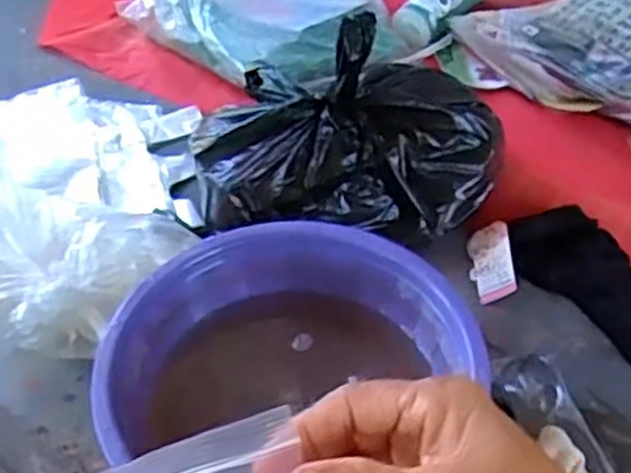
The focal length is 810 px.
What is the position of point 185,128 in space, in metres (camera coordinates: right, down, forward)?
(-0.159, -0.132, 0.994)

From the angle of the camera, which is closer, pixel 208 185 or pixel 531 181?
pixel 208 185

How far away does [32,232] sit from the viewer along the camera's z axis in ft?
2.317

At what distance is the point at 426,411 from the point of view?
0.287 meters

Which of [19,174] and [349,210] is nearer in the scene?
[349,210]

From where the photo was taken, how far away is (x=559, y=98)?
3.065 feet

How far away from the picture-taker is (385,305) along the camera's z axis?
0.716 m

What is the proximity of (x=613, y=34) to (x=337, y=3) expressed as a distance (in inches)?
14.26

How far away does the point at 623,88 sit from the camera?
0.957 meters

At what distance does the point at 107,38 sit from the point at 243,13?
0.744 ft

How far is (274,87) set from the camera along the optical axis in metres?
0.842

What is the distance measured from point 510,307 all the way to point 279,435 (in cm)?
53.2

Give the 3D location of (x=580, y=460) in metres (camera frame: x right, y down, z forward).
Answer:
(0.204, 0.173, 0.620)

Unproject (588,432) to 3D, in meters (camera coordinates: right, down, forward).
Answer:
(0.218, 0.157, 0.644)

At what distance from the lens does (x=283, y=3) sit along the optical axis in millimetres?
1061

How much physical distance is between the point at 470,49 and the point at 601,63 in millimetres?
162

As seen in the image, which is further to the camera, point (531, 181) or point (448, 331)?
point (531, 181)

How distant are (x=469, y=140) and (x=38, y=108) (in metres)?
0.541

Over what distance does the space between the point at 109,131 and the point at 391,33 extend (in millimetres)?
391

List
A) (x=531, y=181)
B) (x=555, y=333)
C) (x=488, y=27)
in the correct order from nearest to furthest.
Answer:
(x=555, y=333)
(x=531, y=181)
(x=488, y=27)

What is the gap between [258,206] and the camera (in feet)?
2.530

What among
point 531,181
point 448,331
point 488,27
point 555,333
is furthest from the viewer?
point 488,27

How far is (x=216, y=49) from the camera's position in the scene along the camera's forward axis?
1015mm
